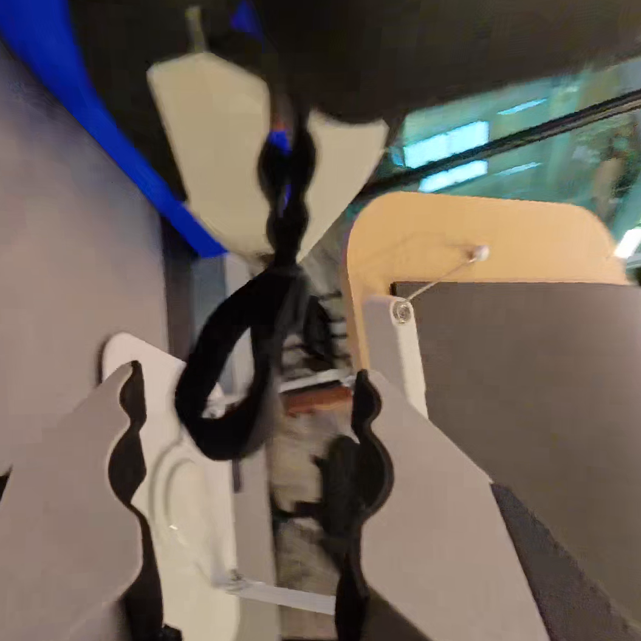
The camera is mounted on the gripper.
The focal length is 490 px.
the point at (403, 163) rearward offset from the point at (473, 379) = 5079 mm
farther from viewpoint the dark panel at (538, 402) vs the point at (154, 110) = the dark panel at (538, 402)
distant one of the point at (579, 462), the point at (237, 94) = the point at (579, 462)
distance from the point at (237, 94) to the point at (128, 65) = 26 mm
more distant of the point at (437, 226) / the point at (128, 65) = the point at (437, 226)
